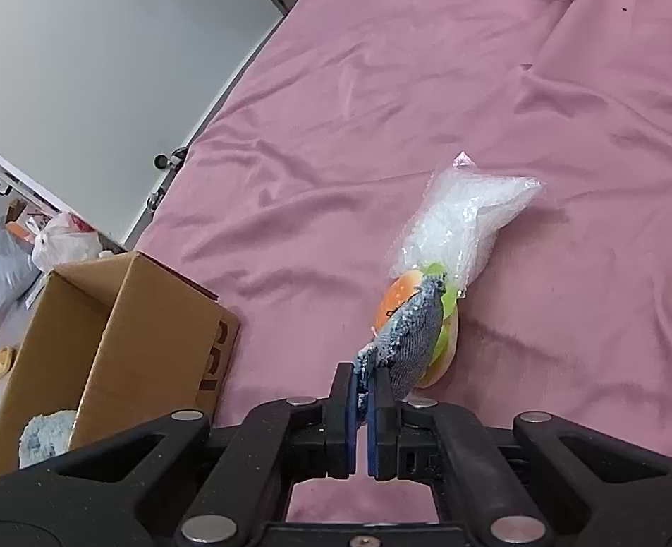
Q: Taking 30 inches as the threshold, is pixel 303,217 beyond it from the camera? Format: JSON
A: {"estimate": false}
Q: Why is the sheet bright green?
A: The sheet isn't green; it is a dusty pink.
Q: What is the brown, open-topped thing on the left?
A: It is a cardboard box.
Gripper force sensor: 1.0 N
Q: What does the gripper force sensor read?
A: 1.0 N
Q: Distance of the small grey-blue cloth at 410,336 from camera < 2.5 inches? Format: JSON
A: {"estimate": false}
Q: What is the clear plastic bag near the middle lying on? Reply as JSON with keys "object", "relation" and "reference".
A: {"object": "clear plastic bag", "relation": "on", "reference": "sheet"}
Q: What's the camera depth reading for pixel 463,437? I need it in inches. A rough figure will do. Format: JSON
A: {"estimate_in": 3}
